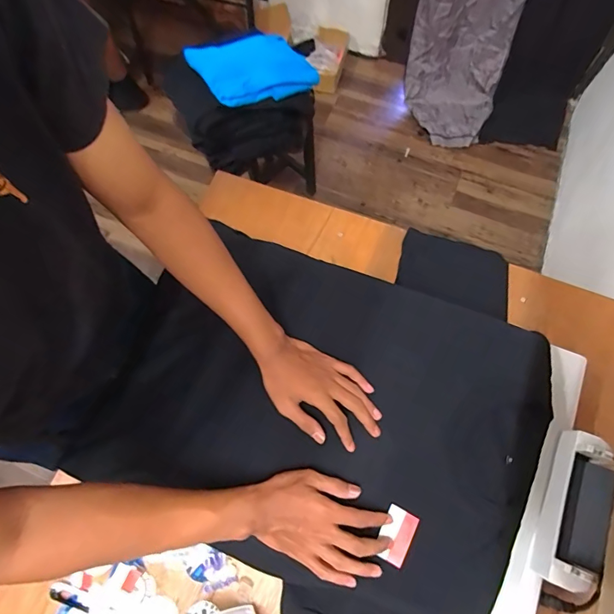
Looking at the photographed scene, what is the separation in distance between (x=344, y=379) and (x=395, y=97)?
1729mm

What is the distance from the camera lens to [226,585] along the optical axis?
1.957 feet

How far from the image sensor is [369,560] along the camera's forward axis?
1.640 feet

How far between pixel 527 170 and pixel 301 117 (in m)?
1.174

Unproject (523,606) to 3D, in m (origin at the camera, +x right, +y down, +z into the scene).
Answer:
(0.271, 0.376, 0.517)

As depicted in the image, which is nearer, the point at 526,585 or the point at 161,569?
the point at 526,585

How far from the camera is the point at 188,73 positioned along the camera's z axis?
1990 millimetres

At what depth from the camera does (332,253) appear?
2.539 ft

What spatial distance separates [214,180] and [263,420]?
18.86 inches

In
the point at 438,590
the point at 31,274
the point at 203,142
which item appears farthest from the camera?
the point at 203,142

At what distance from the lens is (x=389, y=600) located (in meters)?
0.509

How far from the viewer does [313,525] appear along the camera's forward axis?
48.8cm

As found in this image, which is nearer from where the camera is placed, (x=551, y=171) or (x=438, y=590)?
(x=438, y=590)

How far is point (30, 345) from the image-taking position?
377 mm

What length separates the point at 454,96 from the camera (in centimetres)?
181.1

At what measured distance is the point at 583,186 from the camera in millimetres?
1651

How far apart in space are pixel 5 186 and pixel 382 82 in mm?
1991

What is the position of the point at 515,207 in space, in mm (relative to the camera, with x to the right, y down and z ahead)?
(873, -415, 1726)

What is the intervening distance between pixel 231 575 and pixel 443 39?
1.861 metres

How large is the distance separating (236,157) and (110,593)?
3.168 ft

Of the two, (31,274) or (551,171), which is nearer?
(31,274)

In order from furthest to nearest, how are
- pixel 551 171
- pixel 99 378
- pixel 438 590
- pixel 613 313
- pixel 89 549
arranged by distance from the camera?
pixel 551 171, pixel 613 313, pixel 99 378, pixel 438 590, pixel 89 549

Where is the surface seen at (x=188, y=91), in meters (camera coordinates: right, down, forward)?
(-0.583, -1.062, 2.030)
